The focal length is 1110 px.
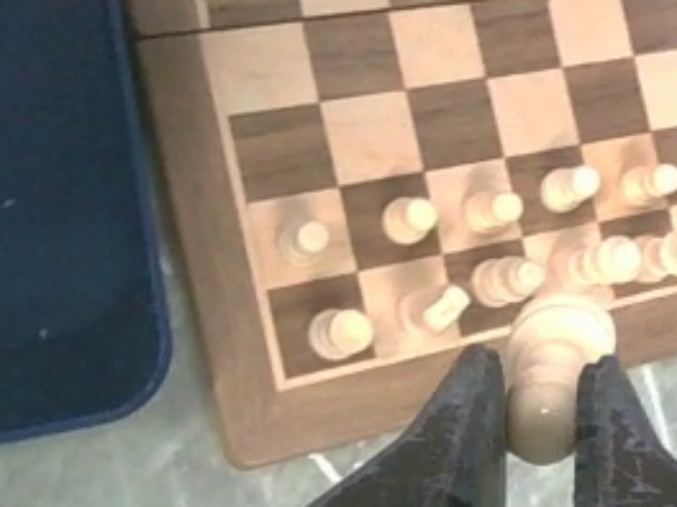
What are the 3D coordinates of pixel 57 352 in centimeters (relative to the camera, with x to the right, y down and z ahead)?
(-8.7, 3.2, 38.8)

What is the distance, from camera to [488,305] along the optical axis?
1.288 ft

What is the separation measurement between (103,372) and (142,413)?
0.019 m

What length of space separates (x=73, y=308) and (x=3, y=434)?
61 millimetres

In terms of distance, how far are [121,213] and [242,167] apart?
0.044 metres

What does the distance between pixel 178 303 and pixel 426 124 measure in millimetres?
105

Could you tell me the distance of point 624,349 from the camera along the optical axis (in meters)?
0.402

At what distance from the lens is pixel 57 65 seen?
397mm

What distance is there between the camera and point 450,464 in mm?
99

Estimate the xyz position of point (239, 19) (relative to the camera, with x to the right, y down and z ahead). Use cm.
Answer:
(-3.1, -7.9, 38.8)

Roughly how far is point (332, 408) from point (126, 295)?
78 mm

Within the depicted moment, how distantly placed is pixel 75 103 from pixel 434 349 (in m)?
0.145

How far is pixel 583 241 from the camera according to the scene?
403mm

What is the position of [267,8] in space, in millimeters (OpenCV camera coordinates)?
(-22, -83, 390)

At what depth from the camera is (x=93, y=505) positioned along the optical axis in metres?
0.388

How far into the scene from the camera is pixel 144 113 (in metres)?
0.386

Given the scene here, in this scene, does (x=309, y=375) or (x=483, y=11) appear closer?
(x=309, y=375)

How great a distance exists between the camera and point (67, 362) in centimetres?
38.8

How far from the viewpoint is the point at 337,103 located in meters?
0.391
